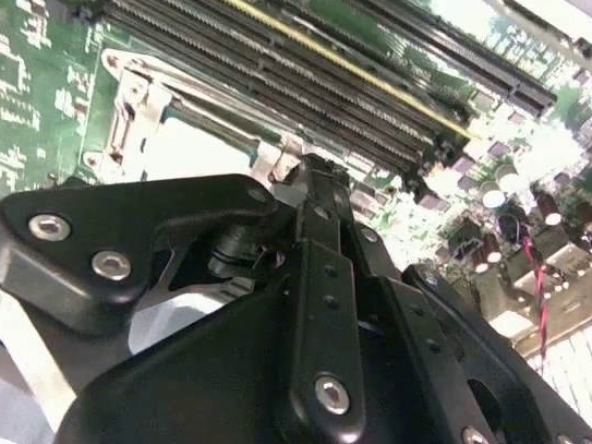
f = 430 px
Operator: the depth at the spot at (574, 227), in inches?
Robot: 7 in.
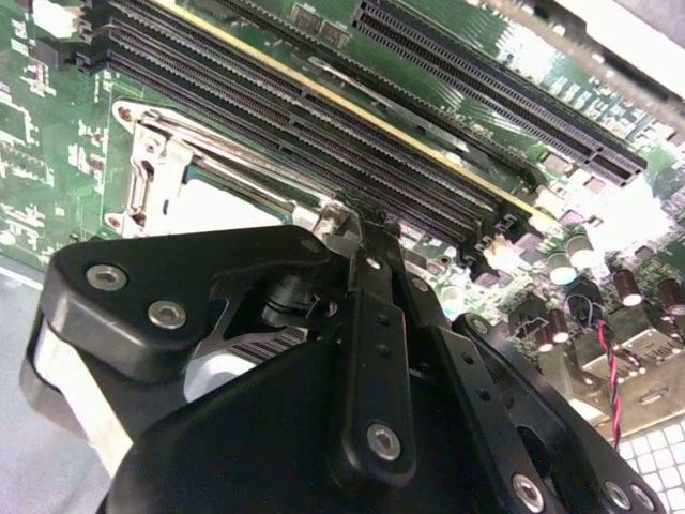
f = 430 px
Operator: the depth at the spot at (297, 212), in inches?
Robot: 6 in.
